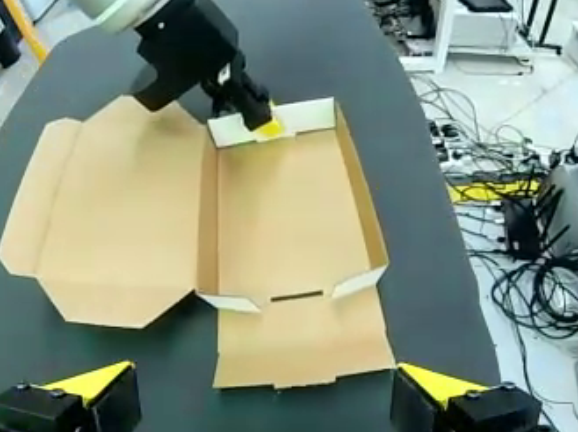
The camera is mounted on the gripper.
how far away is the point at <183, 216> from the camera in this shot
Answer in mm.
I'd say 309 mm.

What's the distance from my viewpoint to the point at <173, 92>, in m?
It's about 0.310 m away.

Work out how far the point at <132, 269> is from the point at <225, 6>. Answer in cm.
Best guess: 56.9 cm.

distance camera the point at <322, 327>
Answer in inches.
About 11.5 in from the camera.

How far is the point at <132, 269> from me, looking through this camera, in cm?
27.4 cm or so.

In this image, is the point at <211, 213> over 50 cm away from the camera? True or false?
false

